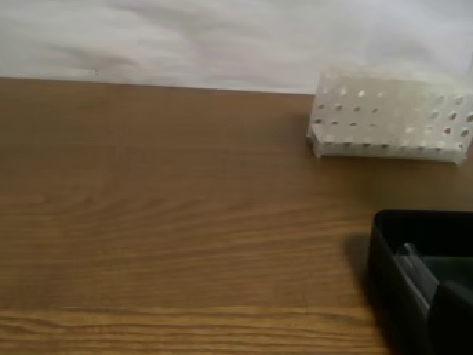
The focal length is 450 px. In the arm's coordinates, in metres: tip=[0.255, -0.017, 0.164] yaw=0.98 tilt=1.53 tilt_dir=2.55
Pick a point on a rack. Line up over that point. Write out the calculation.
Rack: at (396, 115)
Going straight down, the gripper lands: below the picture
Error right in the picture ≈ 0.205 m
Error up in the picture ≈ 0.381 m
Picture right, in the arm's axes = (cos(yaw), sin(yaw)) = (cos(0.98), sin(0.98)) = (0.557, 0.830)
Picture up, in the arm's axes = (-sin(yaw), cos(yaw)) = (-0.830, 0.557)
Move = error right × picture right + error up × picture up = 0.205 × (0.557, 0.830) + 0.381 × (-0.830, 0.557) = (-0.202, 0.382) m
New position = tip + move = (0.255, -0.017) + (-0.202, 0.382) = (0.053, 0.365) m
Distance to move = √((-0.202)² + 0.382²) = 0.432 m
Lined up already (within 0.02 m)? 0.432 ≥ 0.02, so no
